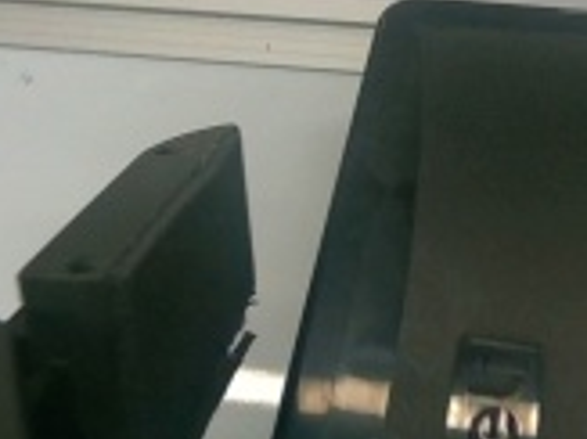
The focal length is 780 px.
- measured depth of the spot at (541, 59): 4.3 inches
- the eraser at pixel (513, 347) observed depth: 3.6 inches
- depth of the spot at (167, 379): 3.2 inches
